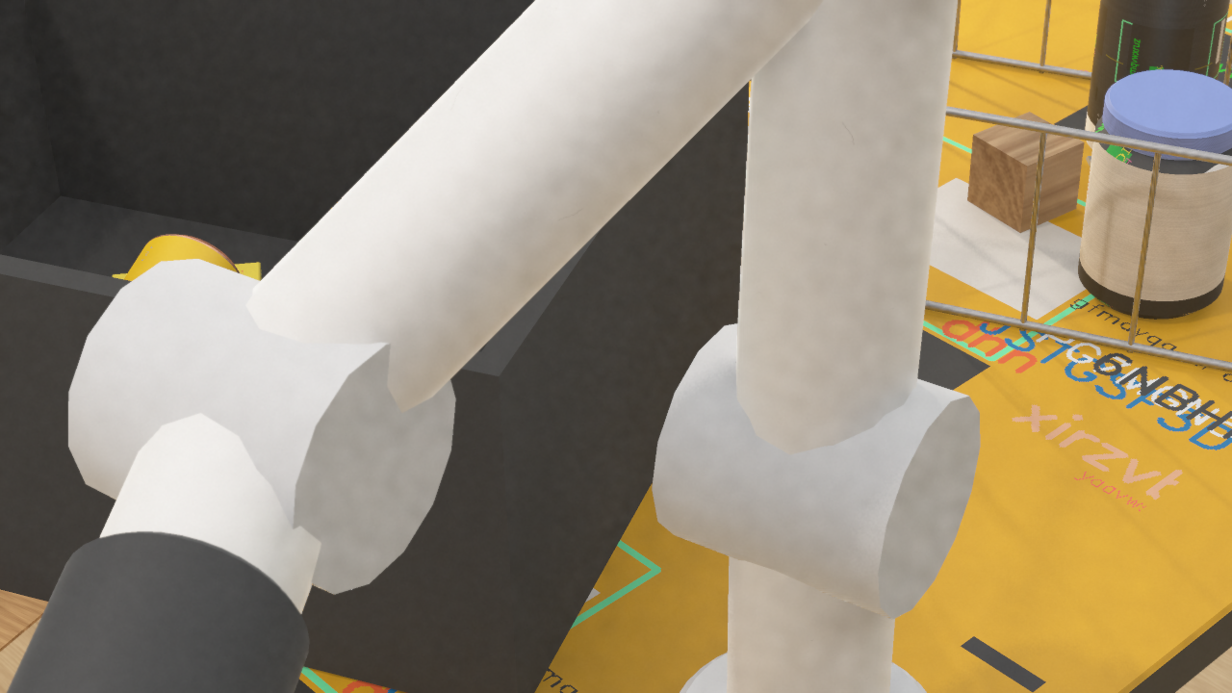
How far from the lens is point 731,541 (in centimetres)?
75.7

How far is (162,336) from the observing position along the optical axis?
2.147 feet

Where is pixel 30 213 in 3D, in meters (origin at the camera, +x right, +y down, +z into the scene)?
(-0.314, -0.071, 1.197)

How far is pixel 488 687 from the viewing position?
887mm

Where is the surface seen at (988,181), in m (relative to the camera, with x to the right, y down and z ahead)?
(0.199, -0.088, 1.190)

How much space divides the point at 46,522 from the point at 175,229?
0.981 ft

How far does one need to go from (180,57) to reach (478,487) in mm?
408

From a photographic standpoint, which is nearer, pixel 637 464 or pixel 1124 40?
pixel 637 464

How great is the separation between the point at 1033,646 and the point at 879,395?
0.804 feet

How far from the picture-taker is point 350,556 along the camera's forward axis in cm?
66.1

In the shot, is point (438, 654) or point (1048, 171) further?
point (1048, 171)

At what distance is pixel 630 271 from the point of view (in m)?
0.92

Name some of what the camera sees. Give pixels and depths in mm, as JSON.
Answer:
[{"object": "jar", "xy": [1179, 196], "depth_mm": 1068}]

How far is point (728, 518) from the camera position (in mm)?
749

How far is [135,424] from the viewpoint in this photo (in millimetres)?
651

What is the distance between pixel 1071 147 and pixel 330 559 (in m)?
0.64

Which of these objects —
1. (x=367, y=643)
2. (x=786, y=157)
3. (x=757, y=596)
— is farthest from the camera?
(x=367, y=643)

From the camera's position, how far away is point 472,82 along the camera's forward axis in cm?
64.6
